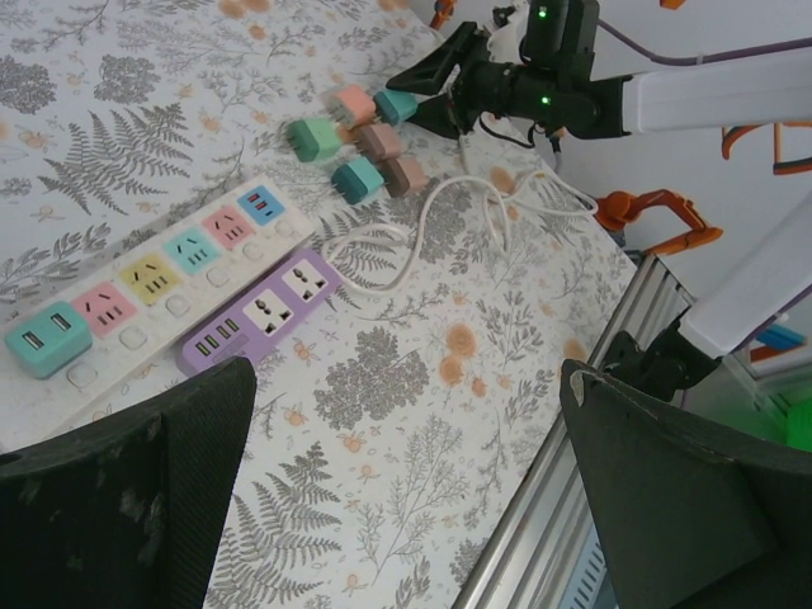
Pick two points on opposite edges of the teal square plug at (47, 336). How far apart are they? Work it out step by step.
Physical span ≈ 3.8 cm
Endpoints: (33, 316), (67, 363)
Span in pixels = √((67 - 33)² + (363 - 316)²) = 58 px
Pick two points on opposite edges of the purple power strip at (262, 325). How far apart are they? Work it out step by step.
Physical span ≈ 5.1 cm
Endpoints: (240, 298), (277, 344)
Span in pixels = √((277 - 240)² + (344 - 298)²) = 59 px
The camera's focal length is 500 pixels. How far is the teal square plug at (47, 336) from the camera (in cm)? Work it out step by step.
Depth = focal length · physical span / span in pixels = 500 · 3.8 / 58 = 32.8 cm
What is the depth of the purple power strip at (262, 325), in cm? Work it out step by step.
Depth = focal length · physical span / span in pixels = 500 · 5.1 / 59 = 43.2 cm
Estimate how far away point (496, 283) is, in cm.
62.9
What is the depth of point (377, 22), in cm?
72.5
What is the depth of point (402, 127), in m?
0.661
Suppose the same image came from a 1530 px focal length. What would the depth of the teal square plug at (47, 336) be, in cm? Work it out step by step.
Depth = focal length · physical span / span in pixels = 1530 · 3.8 / 58 = 100.2 cm
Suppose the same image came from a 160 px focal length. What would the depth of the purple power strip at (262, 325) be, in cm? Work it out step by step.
Depth = focal length · physical span / span in pixels = 160 · 5.1 / 59 = 13.8 cm
